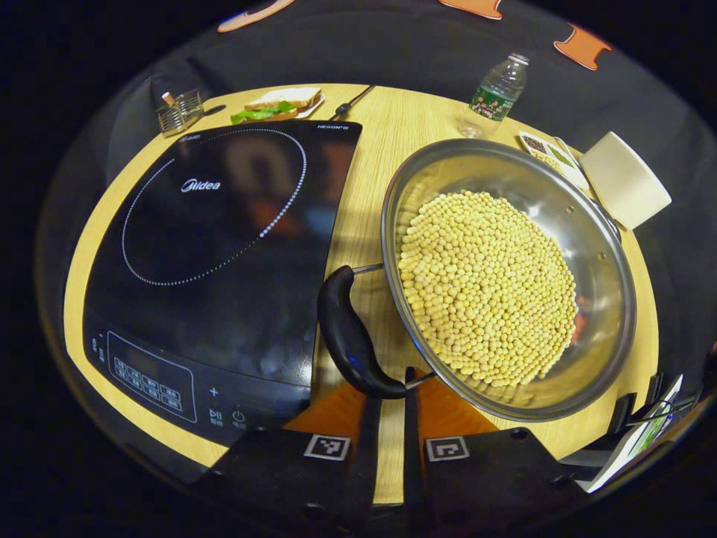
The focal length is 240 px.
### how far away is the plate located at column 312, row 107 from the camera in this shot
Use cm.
~27.8 cm

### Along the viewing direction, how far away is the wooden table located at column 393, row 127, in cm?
~27.9 cm

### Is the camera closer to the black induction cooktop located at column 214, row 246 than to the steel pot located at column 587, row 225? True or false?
true

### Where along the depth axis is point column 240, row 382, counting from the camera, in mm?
~101 mm

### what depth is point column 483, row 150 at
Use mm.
~174 mm

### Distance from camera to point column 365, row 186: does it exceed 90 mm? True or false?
true

